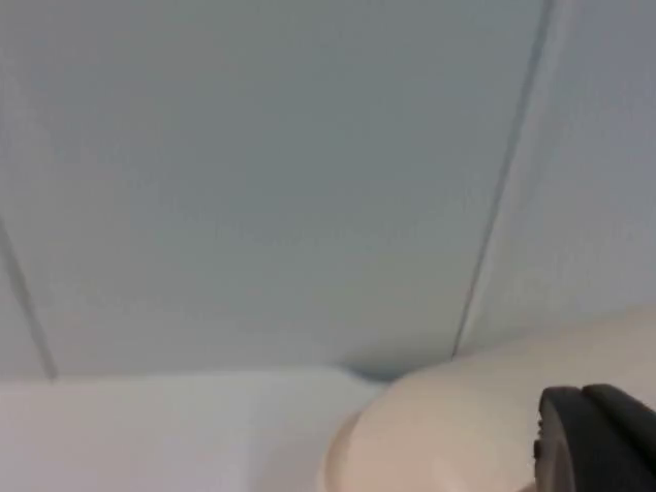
1. How much distance separates the camera from the spot at (308,286), in centimeters?
57.3 centimetres
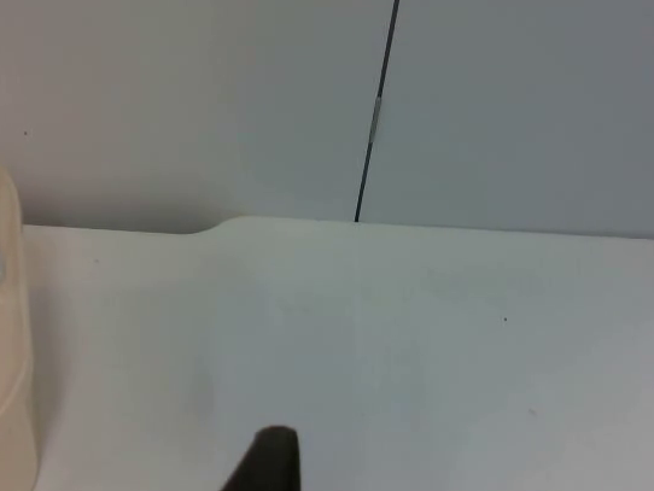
2. How much distance separates the camera from the bare desk located at (431,366), in centimeters?
59.5 centimetres
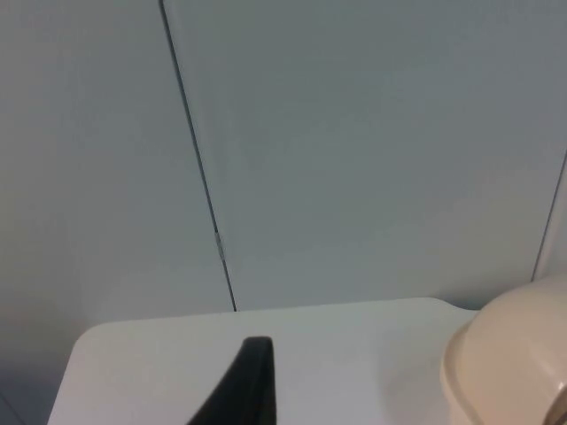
3. How much distance separates the camera from the grey partition wall located at (353,150), in centimeters?
58.1 centimetres
